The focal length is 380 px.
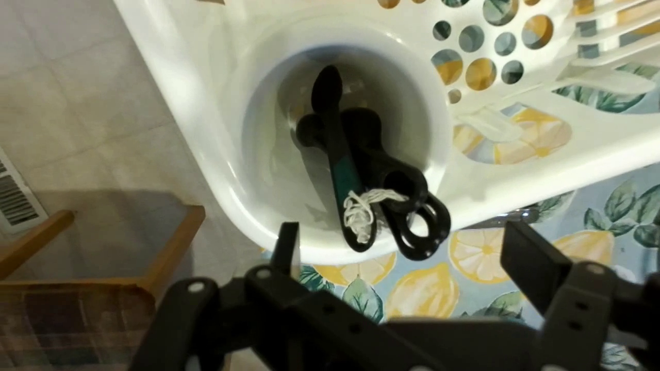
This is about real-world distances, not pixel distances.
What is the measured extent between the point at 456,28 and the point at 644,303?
209 mm

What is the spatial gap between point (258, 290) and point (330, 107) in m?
0.16

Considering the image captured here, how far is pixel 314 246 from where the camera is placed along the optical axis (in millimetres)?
199

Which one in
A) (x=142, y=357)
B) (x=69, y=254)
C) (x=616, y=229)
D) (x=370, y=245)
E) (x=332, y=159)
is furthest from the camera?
(x=69, y=254)

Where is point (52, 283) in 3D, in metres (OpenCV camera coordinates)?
(-0.537, 0.181, 0.726)

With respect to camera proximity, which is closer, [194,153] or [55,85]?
[194,153]

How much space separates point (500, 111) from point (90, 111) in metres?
1.08

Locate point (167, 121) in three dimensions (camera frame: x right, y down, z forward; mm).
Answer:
(-450, -183, 1028)

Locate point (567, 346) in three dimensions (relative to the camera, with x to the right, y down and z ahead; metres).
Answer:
(0.048, 0.032, 0.077)

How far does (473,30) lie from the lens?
10.51 inches

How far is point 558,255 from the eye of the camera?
127 mm

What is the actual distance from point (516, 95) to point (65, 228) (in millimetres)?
1243

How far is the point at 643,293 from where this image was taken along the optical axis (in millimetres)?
111

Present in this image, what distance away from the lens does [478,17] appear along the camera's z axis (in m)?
0.26

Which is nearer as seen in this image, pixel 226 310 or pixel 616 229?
pixel 226 310

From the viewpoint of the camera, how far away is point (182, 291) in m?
0.10

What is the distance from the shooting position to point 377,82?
231 millimetres

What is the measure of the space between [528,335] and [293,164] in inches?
7.21

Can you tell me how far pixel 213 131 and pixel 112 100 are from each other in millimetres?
1002

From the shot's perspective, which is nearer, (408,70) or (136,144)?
(408,70)

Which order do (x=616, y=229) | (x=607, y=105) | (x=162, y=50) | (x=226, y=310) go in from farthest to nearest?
(x=616, y=229)
(x=607, y=105)
(x=162, y=50)
(x=226, y=310)

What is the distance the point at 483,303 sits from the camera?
0.36m

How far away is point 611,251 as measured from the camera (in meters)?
0.34
